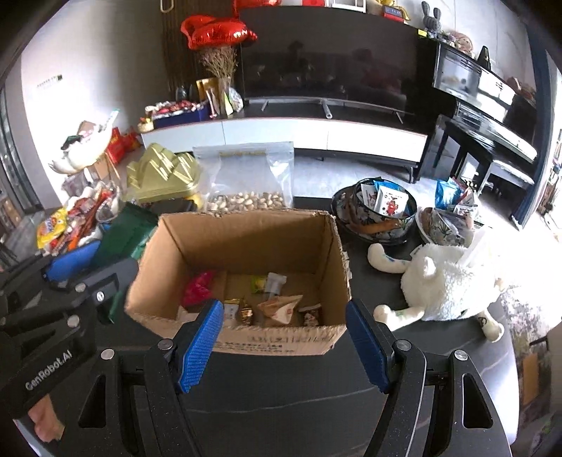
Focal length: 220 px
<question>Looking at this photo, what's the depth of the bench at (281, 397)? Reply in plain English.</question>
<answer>The bench at (281, 397) sits 24.9 centimetres from the camera.</answer>
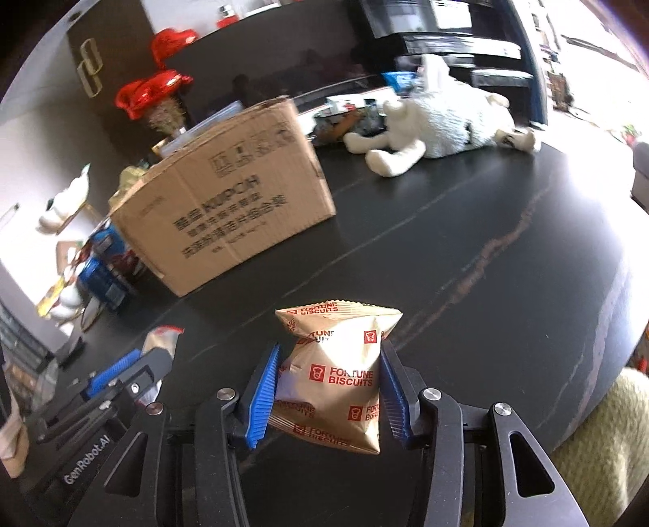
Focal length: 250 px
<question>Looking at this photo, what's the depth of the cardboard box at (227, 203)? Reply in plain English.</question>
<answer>The cardboard box at (227, 203) sits 23.9 centimetres from the camera.</answer>
